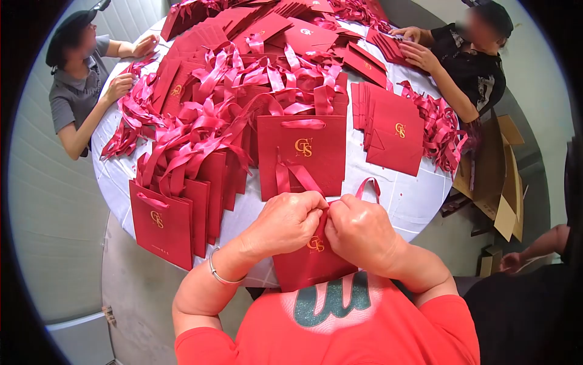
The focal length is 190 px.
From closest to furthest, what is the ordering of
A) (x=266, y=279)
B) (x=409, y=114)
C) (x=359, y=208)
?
(x=359, y=208) → (x=266, y=279) → (x=409, y=114)

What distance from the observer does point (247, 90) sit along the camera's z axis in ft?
0.880

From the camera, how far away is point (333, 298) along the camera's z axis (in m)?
0.235

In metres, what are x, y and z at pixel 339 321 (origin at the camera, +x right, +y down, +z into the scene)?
(0.058, 0.181, 0.195)

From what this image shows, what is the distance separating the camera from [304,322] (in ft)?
0.656

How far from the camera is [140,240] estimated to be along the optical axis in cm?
25.3

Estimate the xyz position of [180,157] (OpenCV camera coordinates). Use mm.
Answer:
(-153, -36, 211)

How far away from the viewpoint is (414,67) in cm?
47.6

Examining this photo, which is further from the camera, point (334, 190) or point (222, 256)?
point (334, 190)

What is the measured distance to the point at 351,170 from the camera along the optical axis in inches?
13.50

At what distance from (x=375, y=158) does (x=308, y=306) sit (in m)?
0.293

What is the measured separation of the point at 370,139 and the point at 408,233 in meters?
0.209

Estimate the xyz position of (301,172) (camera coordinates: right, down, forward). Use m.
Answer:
(0.009, -0.020, 0.296)

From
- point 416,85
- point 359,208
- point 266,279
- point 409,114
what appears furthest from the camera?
point 416,85

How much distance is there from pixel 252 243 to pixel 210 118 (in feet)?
0.589

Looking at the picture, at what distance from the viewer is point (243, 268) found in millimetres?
208

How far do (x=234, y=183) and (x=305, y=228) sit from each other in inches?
5.57

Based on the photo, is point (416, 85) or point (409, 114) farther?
point (416, 85)

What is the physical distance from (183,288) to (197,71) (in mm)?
378

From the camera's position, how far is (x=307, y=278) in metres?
0.275

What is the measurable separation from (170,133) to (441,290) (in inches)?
19.42

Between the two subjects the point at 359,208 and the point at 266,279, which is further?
the point at 266,279

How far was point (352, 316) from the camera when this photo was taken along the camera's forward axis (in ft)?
0.648
